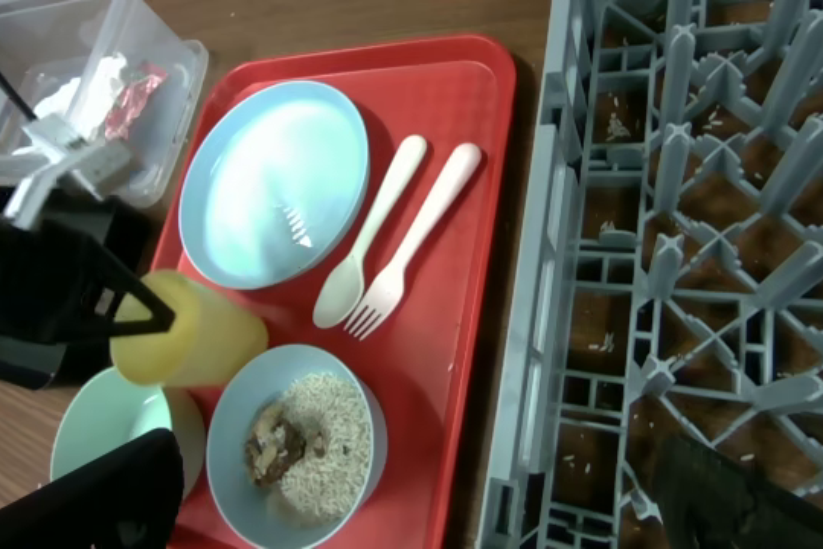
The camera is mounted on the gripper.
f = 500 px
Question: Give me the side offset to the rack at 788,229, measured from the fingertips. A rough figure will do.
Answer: right 0.20 m

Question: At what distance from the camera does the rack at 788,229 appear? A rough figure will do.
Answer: ~0.26 m

